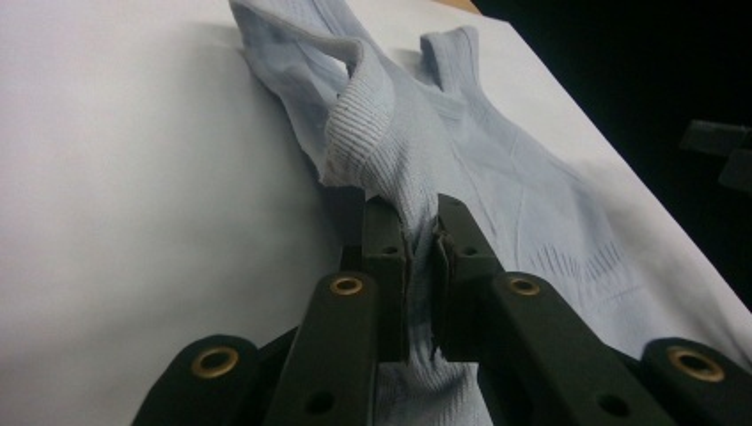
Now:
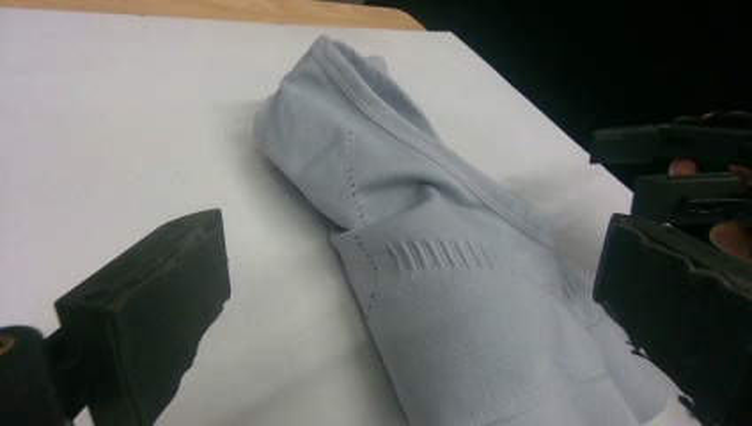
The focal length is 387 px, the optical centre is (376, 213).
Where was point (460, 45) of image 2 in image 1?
[517, 38]
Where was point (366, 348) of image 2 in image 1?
hidden
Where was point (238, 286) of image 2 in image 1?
hidden
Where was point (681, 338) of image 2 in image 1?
on the gripper
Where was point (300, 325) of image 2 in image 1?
hidden
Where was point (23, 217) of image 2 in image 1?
[174, 99]
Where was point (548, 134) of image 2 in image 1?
[590, 133]
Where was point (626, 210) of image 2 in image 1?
[652, 214]
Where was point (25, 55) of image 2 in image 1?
out of view
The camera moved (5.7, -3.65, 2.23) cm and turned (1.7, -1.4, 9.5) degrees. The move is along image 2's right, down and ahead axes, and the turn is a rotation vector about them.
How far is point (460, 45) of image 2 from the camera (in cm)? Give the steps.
Match in image 1: (517, 38)
Lens distortion: small
Without the rotation = (517, 38) rotated by (-1.7, 1.4, -9.5) degrees = (496, 29)
Shift in x = 496 - 460 = 36 px
Pixels from centre = 496 - 376 = 120 px
Depth = (focal length × move right - pixels from centre × move ahead) / shift = (387 × 5.7 - 120 × 2.23) / 36 = (2205.9 - 267.6) / 36 = 1938.3 / 36 = 53.8 cm
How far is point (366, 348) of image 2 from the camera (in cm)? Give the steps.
Match in image 1: hidden, so can't triangulate
Depth ≈ 19.8 cm
